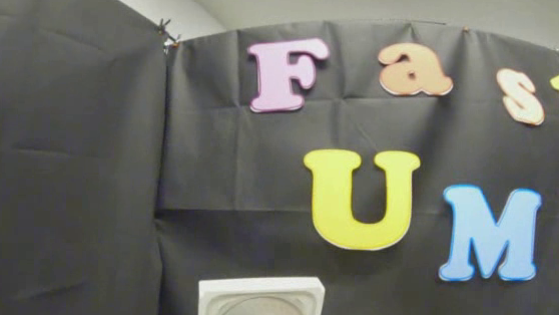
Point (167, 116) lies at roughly 128.5 cm from the camera.
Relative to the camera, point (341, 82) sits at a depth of 114.8 cm.
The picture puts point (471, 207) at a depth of 89.7 cm.
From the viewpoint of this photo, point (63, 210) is 71.8 cm away.
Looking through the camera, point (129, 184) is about 100.9 cm away.
